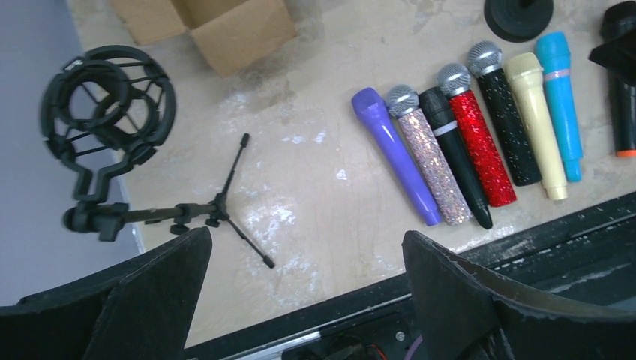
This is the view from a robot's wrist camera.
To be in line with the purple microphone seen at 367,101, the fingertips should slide 8 centimeters to the right.
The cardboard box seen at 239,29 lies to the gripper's left.
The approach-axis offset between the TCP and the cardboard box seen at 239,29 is 33 centimeters.
